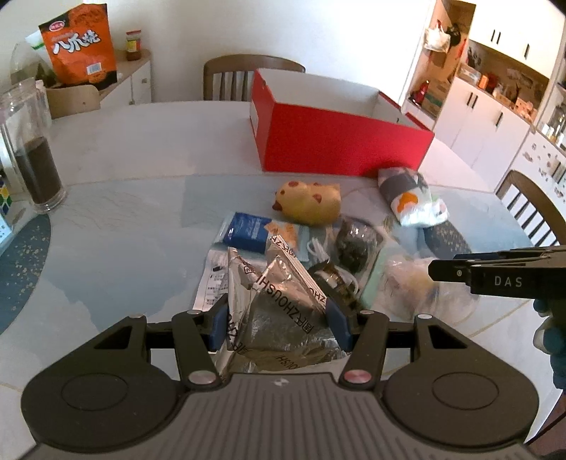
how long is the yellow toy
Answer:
close to 7.1 cm
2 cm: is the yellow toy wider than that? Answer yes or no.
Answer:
Yes.
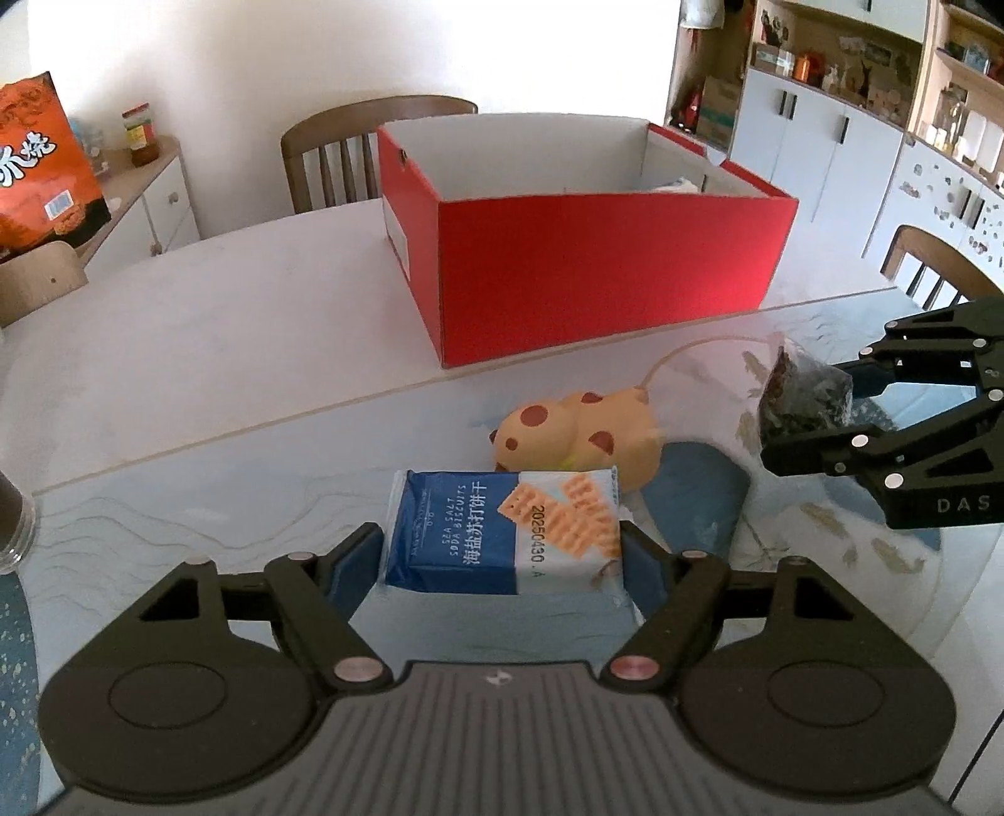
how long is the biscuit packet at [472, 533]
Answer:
close to 6.9 cm
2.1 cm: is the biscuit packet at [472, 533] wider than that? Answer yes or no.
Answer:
Yes.
